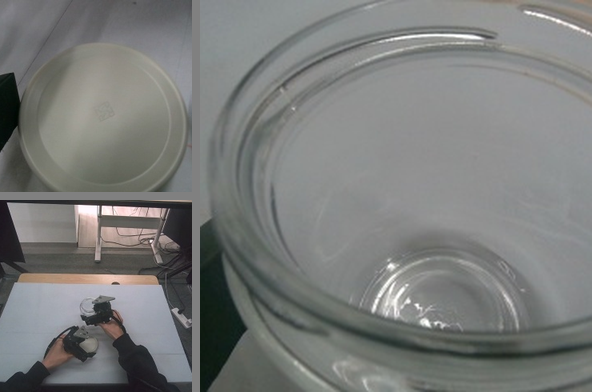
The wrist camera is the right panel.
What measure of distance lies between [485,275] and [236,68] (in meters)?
0.221

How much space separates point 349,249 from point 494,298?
0.237 feet

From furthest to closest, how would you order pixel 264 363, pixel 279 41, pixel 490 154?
1. pixel 279 41
2. pixel 490 154
3. pixel 264 363

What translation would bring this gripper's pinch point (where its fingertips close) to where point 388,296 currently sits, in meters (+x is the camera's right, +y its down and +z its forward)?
(-0.015, 0.035, 0.041)

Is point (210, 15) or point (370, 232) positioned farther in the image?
point (210, 15)

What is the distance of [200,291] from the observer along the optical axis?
6.6 centimetres

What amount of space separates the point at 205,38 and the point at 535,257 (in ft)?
0.949

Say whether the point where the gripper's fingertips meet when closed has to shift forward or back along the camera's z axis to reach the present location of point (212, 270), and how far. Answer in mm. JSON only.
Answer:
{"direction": "back", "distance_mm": 44}

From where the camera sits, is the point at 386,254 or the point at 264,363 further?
the point at 386,254

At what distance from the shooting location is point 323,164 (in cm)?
20.6

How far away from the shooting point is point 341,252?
0.572ft

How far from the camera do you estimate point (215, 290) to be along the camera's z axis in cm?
6.9

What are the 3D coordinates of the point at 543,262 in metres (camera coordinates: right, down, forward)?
(0.070, 0.031, 0.164)

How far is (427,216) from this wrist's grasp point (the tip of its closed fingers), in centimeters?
7.3

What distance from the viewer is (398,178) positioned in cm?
20.0

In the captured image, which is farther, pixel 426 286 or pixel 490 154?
pixel 490 154

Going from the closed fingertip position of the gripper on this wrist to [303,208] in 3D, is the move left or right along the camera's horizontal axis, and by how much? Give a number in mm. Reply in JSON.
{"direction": "left", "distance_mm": 61}

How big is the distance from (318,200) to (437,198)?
0.064m

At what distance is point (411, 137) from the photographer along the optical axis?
21.6cm

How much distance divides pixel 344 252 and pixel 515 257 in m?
0.083

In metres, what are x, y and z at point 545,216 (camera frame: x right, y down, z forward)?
(0.078, 0.011, 0.182)

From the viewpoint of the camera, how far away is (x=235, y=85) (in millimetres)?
235

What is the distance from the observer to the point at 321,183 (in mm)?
198

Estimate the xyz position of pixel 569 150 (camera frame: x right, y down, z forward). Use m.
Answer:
(0.103, -0.027, 0.206)

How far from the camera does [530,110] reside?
225 millimetres

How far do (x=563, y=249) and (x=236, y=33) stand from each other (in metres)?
0.284

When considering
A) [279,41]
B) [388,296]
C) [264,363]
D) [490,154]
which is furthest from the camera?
[279,41]
